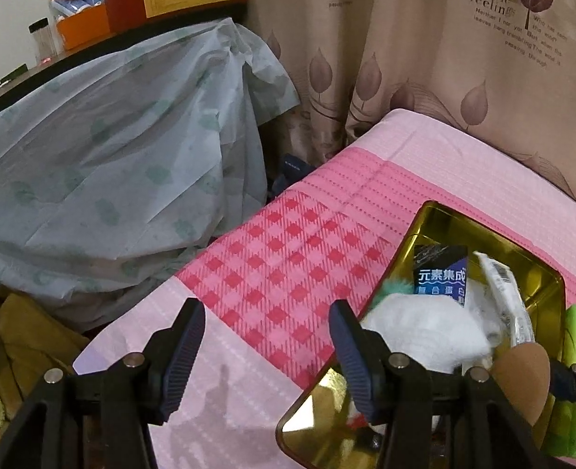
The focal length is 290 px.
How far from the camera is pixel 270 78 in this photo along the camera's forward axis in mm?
656

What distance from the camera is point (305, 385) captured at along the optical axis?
0.18 meters

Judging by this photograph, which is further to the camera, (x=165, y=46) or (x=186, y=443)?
(x=165, y=46)

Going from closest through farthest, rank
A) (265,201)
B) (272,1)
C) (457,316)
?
(457,316) < (272,1) < (265,201)

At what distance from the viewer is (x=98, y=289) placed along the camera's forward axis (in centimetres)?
56.0

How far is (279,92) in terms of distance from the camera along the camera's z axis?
2.258ft

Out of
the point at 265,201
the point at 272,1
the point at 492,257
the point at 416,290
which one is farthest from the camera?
the point at 265,201

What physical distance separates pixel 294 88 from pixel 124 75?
416 mm

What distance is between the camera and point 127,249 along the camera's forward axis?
57.9cm

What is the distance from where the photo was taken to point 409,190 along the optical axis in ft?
1.07

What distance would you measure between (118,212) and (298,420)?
0.58 metres

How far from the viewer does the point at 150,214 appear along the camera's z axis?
23.56 inches

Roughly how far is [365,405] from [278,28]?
73.6 cm

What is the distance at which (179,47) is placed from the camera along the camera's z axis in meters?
0.48

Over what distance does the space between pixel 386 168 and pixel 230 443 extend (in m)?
0.34

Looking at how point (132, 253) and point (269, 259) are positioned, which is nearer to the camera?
point (269, 259)

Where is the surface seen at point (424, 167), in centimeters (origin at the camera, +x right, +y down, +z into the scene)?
(19.1, -9.1, 35.8)

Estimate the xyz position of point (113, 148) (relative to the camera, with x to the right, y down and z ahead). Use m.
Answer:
(-0.360, -0.177, 0.493)

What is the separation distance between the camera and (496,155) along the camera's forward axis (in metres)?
0.39

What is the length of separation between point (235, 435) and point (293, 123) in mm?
735

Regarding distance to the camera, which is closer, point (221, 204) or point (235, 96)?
point (235, 96)

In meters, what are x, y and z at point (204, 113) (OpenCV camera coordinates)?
(-0.185, -0.271, 0.583)

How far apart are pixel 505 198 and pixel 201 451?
17.68 inches
